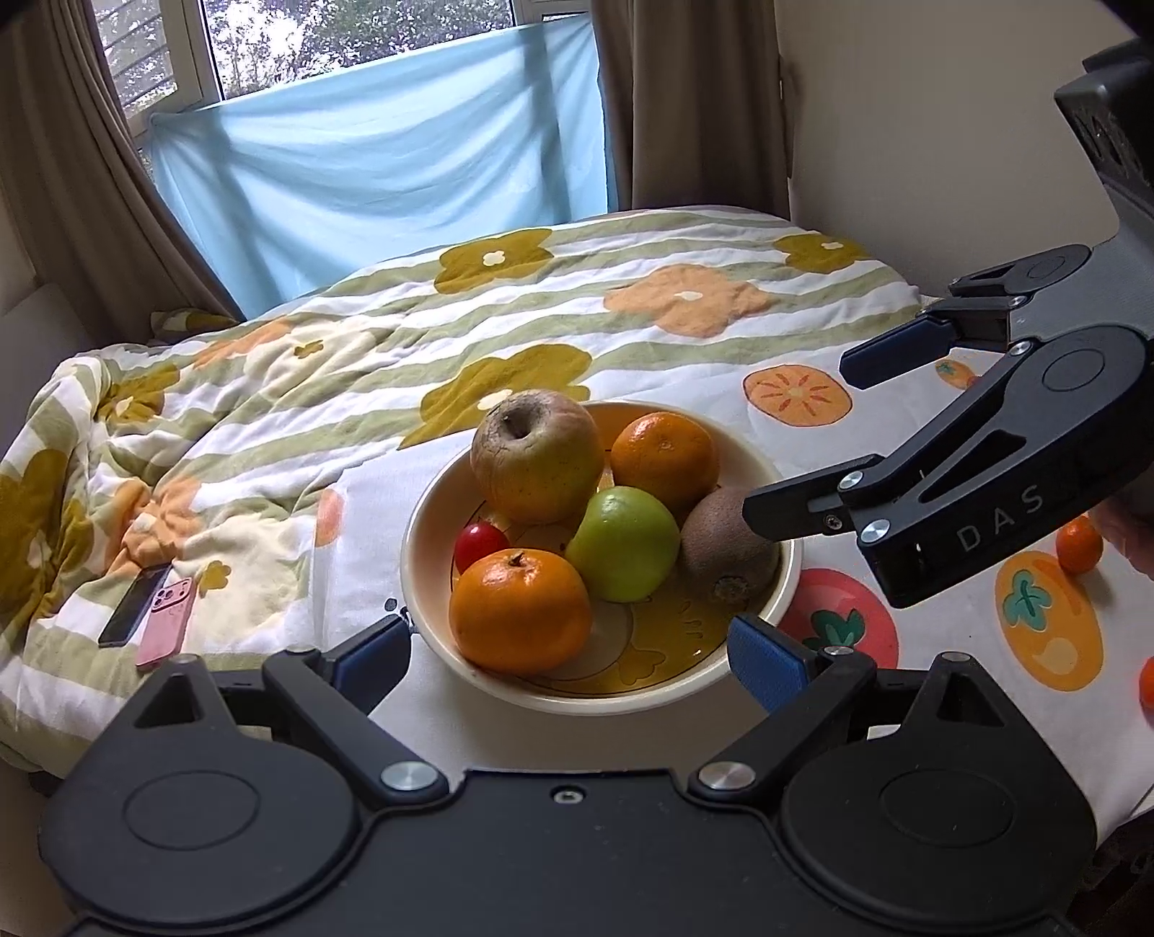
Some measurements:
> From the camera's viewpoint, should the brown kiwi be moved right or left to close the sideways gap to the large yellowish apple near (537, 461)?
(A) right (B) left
(B) left
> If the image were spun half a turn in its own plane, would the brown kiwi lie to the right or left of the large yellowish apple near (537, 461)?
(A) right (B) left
(B) left
